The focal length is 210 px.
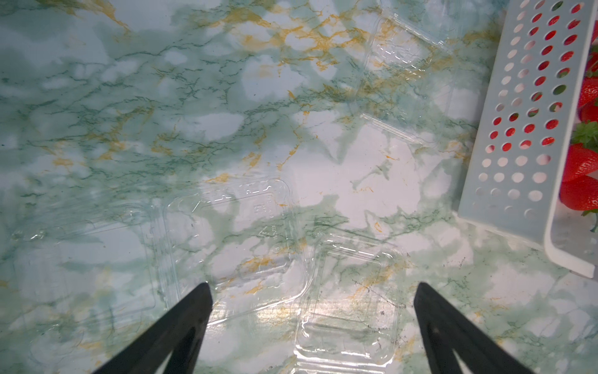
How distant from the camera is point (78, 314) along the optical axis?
17.3 centimetres

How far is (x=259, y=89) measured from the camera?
0.202m

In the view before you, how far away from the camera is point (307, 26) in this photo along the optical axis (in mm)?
212

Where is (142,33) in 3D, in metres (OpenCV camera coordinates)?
(-0.146, -0.117, 0.183)

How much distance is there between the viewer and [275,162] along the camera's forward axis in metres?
0.204

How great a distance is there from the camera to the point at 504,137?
212 mm

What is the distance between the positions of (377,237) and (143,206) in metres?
0.226

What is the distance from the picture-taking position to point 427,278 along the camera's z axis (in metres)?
0.236

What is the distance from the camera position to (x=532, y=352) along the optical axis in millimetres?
265

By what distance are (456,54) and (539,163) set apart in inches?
5.65

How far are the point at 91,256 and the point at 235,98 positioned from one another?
0.175 m

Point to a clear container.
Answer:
(239, 239)

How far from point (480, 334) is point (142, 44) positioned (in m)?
0.279

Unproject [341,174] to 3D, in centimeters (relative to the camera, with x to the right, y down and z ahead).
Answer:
(3.4, -0.2, 21.7)

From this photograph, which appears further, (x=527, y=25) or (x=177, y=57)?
(x=527, y=25)

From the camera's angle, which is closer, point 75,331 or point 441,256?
point 75,331

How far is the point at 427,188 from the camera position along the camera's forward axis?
23.7 centimetres

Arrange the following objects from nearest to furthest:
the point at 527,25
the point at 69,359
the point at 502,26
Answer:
the point at 69,359, the point at 527,25, the point at 502,26
